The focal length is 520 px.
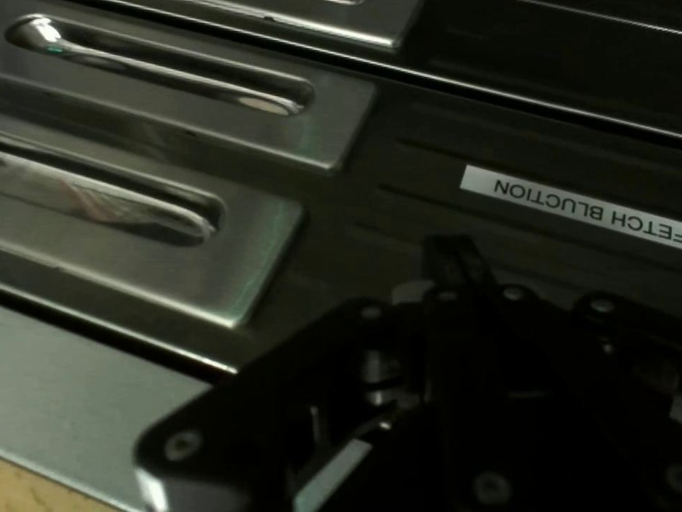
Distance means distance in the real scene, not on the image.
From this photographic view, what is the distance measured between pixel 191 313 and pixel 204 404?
11.0 cm

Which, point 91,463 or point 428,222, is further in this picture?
point 428,222

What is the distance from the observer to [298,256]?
0.697 ft

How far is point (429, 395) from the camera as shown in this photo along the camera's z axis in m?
0.086

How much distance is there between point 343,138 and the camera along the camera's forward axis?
9.58 inches

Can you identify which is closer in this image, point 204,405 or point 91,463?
point 204,405

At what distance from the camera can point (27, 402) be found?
18.3 cm

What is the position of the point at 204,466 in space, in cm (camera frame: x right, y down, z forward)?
(-2.1, 3.3, 8.3)

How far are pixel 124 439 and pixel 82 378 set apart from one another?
29 mm

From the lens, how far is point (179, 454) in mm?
83

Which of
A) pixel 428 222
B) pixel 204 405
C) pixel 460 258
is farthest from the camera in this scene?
pixel 428 222

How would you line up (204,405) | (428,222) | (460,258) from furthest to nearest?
1. (428,222)
2. (460,258)
3. (204,405)

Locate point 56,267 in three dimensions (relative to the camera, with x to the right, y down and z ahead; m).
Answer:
(-0.110, 0.004, 0.213)

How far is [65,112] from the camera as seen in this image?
0.260 meters

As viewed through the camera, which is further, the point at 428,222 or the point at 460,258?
the point at 428,222

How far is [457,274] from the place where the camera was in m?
0.147

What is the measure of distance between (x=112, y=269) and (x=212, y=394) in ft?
0.435

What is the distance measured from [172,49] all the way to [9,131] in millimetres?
88

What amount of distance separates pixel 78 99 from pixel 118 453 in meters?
0.176

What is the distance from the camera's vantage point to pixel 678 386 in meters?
0.102

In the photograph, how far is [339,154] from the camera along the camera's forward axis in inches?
9.36

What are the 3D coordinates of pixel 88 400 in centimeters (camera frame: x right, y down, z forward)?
(-8.4, 4.9, 18.2)

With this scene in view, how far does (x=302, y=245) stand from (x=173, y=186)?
0.216ft
